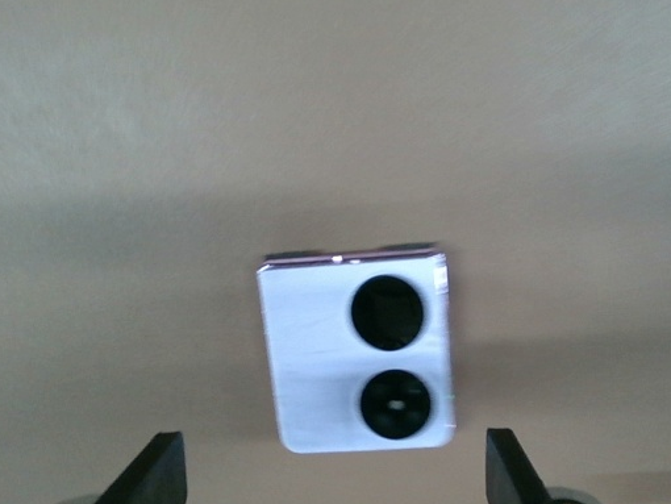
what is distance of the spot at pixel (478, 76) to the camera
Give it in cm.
19.5
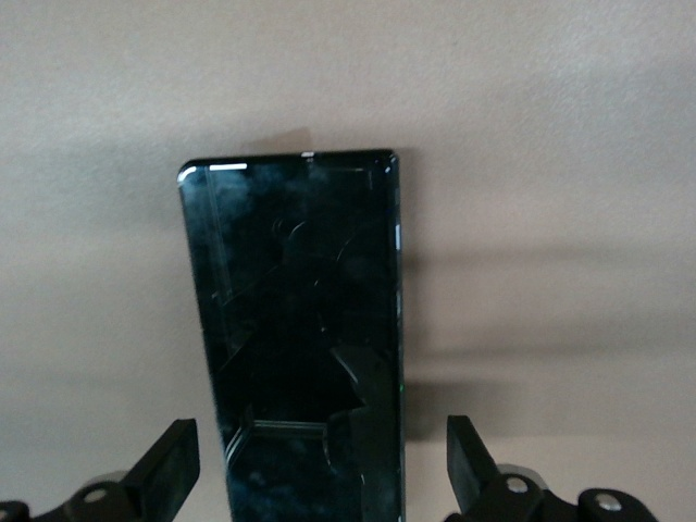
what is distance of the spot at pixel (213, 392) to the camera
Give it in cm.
14.3
